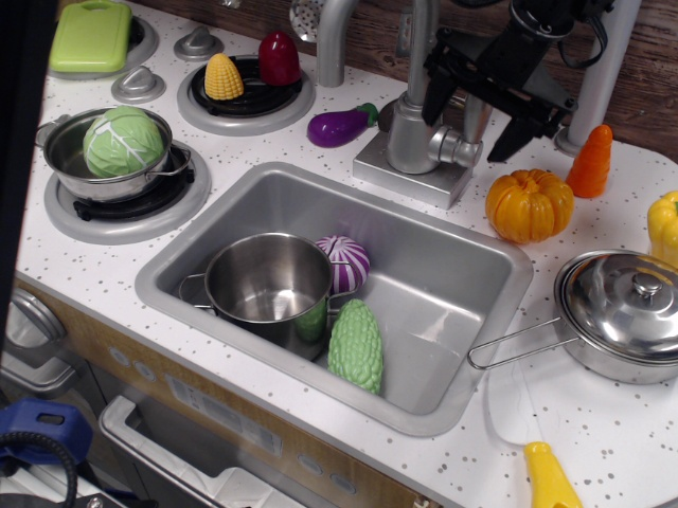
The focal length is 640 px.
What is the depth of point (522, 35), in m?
0.382
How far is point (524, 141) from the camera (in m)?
0.437
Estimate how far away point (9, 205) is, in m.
0.142
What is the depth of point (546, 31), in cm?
36.9
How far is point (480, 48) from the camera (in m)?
0.419
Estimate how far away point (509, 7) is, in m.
0.377
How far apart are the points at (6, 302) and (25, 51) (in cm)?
6.1
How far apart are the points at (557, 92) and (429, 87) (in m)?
0.083
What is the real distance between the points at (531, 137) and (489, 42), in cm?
6.8
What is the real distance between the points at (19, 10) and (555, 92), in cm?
35.9
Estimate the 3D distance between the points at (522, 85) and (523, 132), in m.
0.035
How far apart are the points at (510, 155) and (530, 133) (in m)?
0.026
